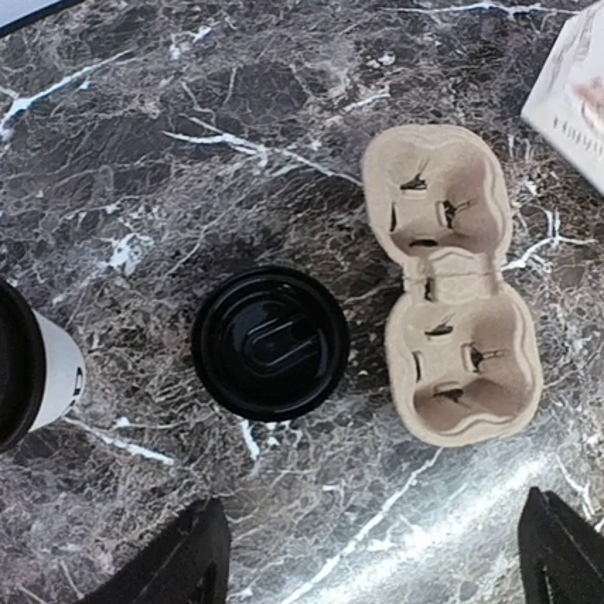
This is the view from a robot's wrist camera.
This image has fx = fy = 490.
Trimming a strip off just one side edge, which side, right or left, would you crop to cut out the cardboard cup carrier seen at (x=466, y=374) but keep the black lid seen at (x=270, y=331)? Right.
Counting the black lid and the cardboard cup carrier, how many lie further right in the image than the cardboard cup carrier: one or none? None.
